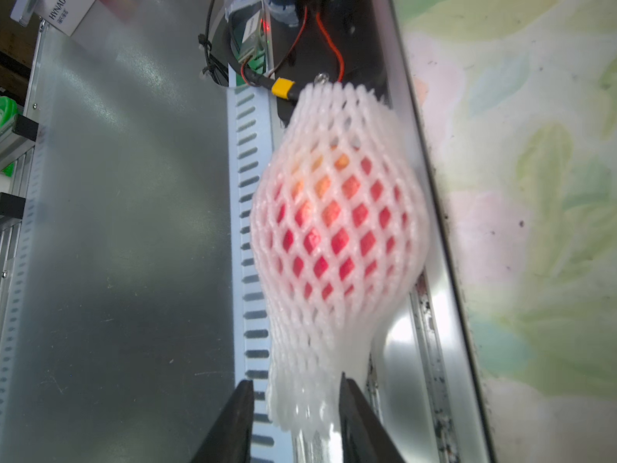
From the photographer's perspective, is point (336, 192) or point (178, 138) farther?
point (178, 138)

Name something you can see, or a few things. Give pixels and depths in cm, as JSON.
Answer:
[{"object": "red apple", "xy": [338, 224], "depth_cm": 9.0}]

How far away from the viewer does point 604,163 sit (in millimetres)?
108

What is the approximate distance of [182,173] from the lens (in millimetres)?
211

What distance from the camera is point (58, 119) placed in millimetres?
347

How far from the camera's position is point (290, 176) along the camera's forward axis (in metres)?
0.098

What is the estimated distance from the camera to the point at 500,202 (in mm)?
120

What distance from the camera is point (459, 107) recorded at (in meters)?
0.135

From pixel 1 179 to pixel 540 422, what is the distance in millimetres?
655

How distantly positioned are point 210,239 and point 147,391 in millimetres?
116

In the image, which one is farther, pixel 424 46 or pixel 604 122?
pixel 424 46

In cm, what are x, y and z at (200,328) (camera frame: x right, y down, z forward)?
(-7.5, 6.3, 17.3)

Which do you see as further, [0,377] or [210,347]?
[0,377]

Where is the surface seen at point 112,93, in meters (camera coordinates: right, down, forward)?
(-0.224, -0.147, 0.291)

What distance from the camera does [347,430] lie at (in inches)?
2.95

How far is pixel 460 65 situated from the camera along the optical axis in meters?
0.139

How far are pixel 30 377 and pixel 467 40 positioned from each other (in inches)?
18.14

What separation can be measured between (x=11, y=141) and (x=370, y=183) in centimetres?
54.8
